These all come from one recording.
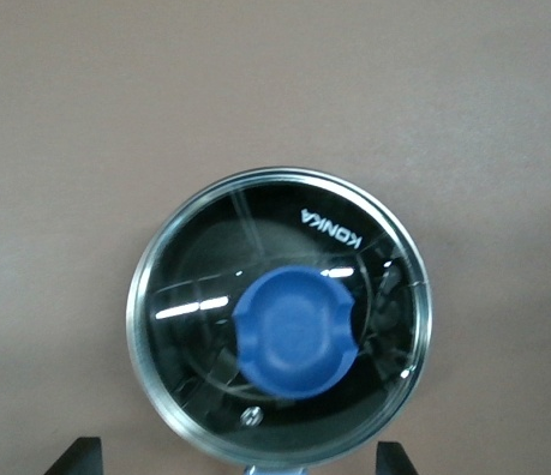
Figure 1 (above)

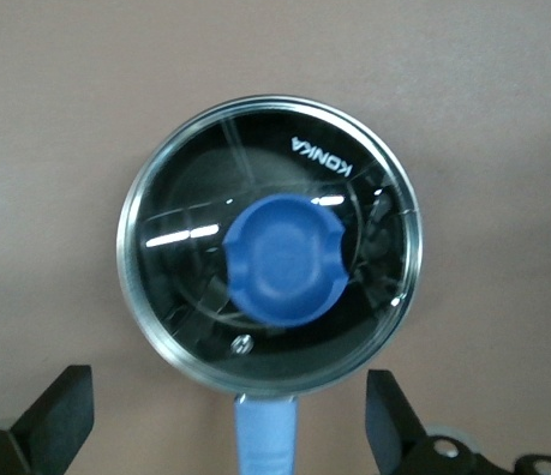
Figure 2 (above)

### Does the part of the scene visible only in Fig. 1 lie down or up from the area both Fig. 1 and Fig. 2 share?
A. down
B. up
B. up

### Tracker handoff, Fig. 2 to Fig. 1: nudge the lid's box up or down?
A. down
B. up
A. down

